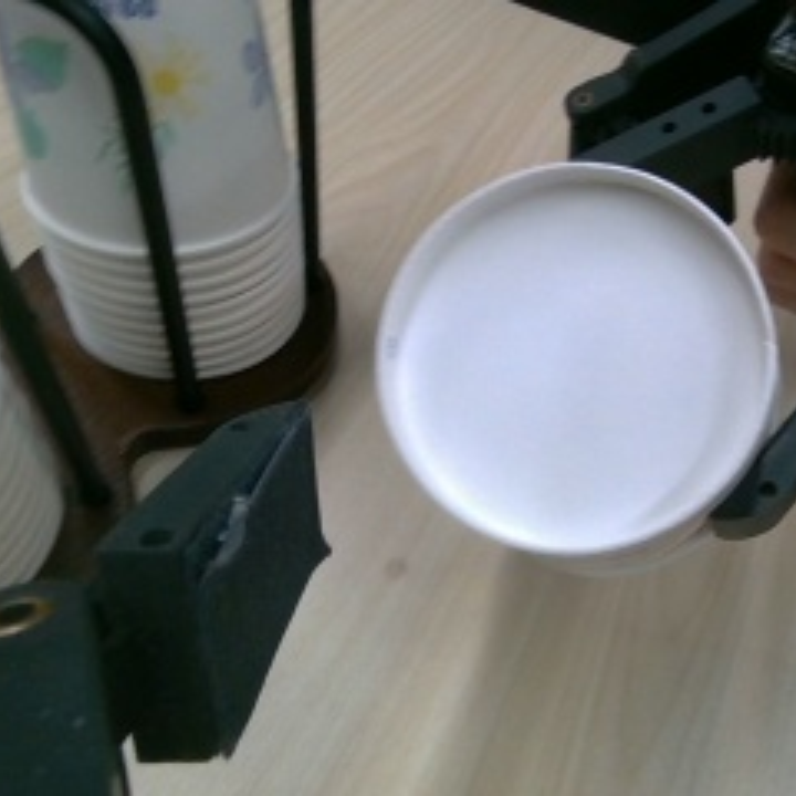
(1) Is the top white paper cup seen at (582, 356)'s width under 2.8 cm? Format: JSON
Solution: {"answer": false}
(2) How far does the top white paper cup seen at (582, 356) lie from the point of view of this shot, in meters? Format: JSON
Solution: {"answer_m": 0.099}
